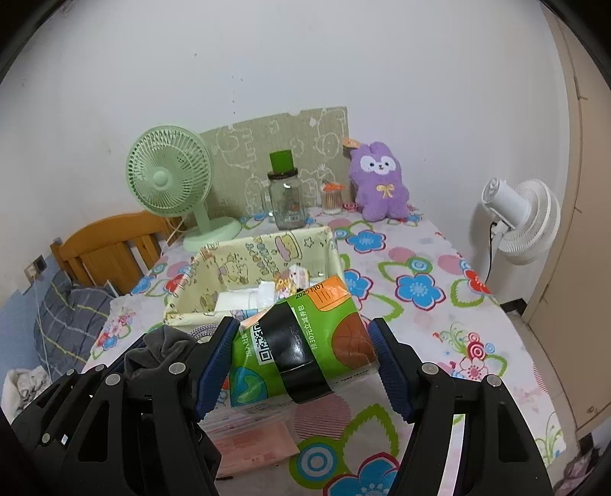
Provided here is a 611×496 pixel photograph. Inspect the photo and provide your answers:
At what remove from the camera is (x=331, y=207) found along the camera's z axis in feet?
1.976

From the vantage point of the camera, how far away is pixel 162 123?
20.54 inches

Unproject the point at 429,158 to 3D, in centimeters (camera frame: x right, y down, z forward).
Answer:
(37.6, -30.9, 58.0)

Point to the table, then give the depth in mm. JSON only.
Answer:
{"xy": [420, 290], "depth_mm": 325}

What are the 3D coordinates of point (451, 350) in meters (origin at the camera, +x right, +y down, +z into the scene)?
(0.179, 0.108, 0.227)

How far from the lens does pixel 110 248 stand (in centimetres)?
72.2

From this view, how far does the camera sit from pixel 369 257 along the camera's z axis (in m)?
0.416

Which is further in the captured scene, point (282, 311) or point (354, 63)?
point (354, 63)

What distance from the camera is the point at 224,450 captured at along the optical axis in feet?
0.544

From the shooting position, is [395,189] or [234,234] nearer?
[395,189]

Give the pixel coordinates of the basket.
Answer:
(179,309)

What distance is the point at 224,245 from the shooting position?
33.2 centimetres

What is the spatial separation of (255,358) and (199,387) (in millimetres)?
35

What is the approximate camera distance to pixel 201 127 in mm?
544

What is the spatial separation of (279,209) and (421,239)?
321 mm

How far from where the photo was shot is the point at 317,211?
2.085 ft

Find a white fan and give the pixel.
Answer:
(523, 221)

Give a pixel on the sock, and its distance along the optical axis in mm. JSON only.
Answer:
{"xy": [160, 347], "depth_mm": 109}

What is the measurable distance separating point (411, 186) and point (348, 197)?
20.1 centimetres

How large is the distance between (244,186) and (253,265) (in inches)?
15.33

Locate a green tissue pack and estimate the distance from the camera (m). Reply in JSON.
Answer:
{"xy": [297, 343], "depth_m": 0.103}

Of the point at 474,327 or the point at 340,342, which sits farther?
the point at 474,327
